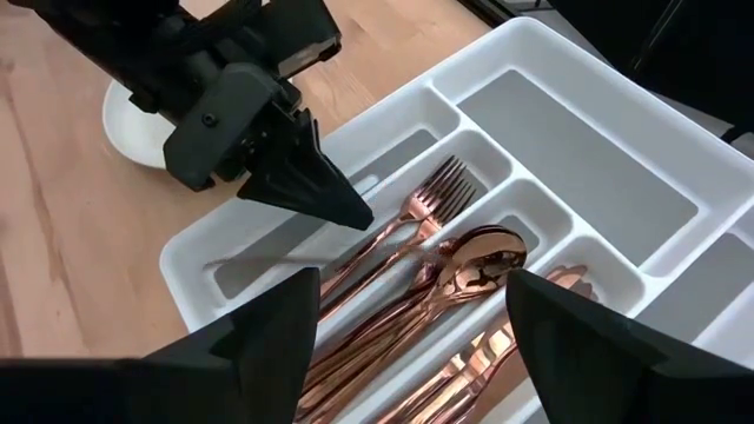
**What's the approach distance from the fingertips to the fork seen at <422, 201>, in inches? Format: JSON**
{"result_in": 8.1}

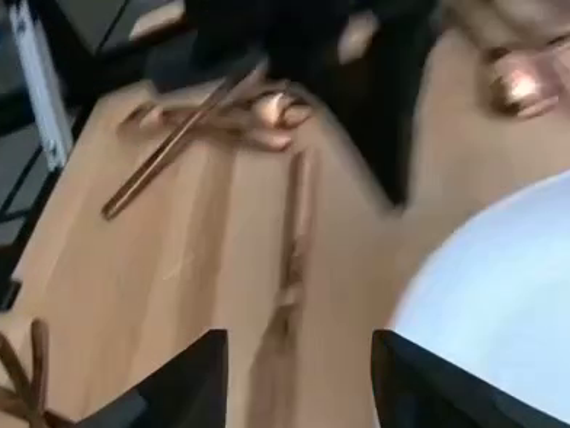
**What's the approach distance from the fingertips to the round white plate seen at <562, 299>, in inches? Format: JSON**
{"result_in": 2.6}

